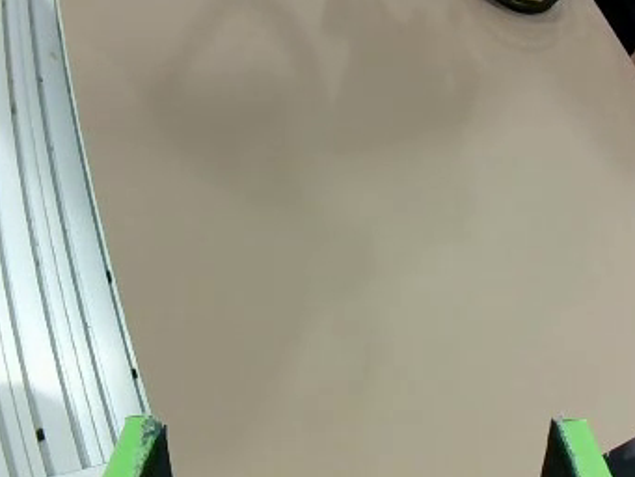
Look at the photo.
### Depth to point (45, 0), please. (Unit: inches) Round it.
Around 27in

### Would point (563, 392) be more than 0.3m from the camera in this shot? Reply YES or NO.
YES

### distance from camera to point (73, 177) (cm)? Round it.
Around 61cm

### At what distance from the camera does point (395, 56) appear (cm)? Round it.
Around 58cm

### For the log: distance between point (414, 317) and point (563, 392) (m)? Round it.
Around 0.14m

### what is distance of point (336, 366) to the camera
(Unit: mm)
Around 444mm

